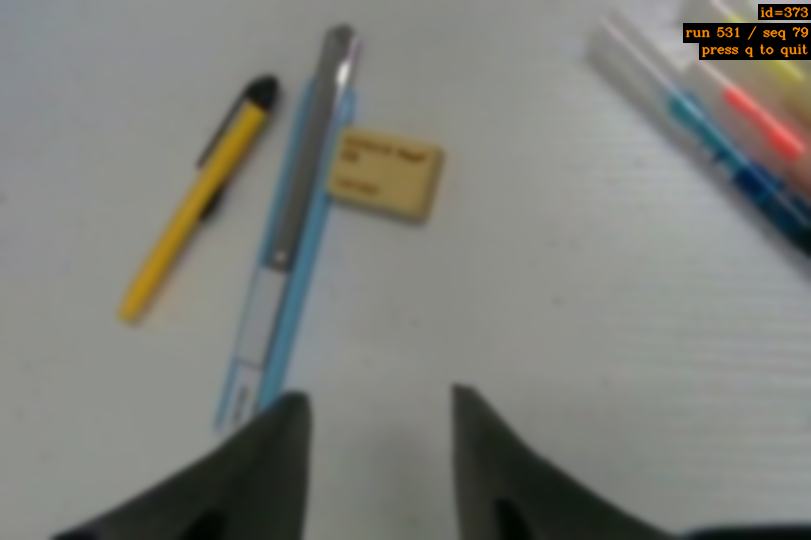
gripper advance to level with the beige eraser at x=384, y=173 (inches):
3.6
